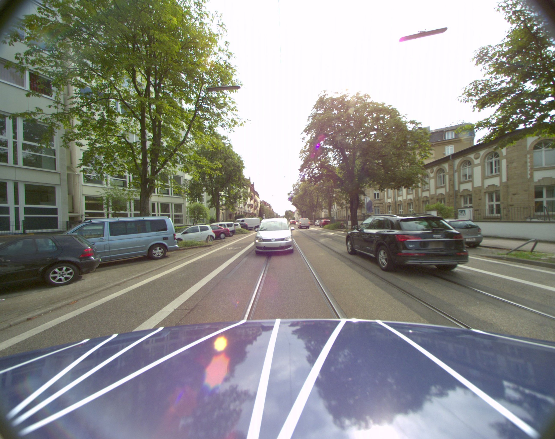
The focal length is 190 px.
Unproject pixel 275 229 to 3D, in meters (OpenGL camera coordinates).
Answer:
(-0.21, -0.47, -11.71)

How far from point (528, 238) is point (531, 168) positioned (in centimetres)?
987

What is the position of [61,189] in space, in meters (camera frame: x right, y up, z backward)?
(-13.85, 2.03, -12.43)

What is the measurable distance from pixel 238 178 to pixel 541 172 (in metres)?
25.7

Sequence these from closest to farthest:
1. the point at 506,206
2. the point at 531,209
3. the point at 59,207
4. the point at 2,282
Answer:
the point at 2,282, the point at 59,207, the point at 506,206, the point at 531,209

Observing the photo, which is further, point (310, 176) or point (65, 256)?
point (310, 176)

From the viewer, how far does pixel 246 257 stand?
29.6 feet

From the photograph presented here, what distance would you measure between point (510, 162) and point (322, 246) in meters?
17.7

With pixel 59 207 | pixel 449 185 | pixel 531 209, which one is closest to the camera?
pixel 59 207

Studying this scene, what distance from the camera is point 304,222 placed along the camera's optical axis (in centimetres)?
3294

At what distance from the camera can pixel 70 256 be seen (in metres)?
5.50

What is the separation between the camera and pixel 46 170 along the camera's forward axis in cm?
1210

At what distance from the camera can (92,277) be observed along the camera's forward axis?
6684mm

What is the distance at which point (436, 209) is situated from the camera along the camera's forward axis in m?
16.8

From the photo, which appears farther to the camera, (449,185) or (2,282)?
(449,185)

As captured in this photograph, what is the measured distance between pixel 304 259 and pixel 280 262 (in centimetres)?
120

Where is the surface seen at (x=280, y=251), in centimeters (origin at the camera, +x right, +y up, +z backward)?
(9, -130, -839)

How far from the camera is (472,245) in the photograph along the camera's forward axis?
365 cm

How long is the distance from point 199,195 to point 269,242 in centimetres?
1543

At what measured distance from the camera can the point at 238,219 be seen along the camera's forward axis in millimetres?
34833

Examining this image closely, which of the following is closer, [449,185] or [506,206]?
[506,206]

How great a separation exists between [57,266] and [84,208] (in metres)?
15.3

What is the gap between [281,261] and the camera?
7.83 meters
